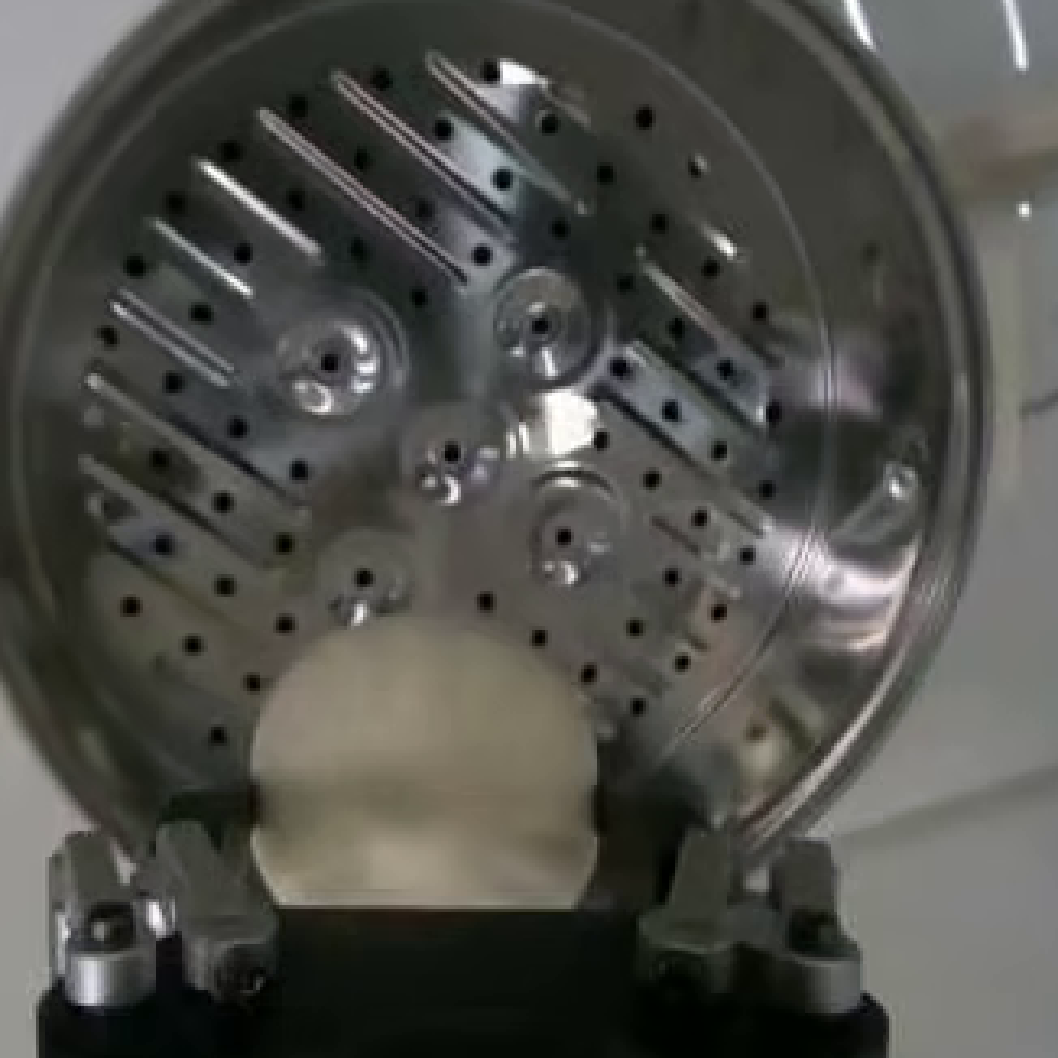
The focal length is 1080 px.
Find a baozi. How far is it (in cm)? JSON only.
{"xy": [420, 767], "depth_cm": 22.9}
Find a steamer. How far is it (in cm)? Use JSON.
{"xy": [462, 378], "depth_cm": 35.7}
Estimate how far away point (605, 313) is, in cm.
36.2
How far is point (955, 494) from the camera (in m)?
0.33
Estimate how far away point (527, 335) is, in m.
0.36
